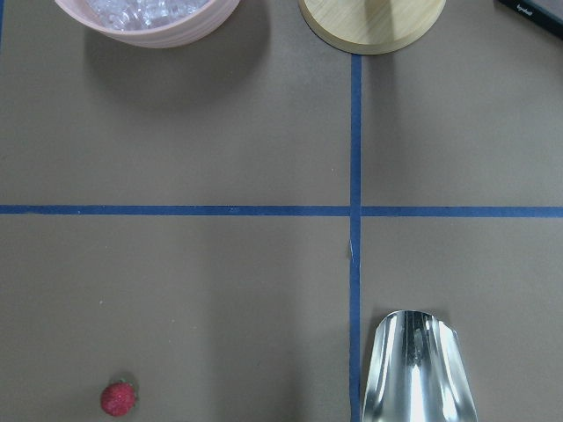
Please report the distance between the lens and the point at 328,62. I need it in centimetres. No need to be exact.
41
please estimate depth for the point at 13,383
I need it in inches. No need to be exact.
17
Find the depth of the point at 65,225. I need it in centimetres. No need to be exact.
43
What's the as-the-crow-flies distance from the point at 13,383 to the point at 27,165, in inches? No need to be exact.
9
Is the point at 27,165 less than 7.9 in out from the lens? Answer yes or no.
no
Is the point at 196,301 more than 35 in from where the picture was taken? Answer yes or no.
no
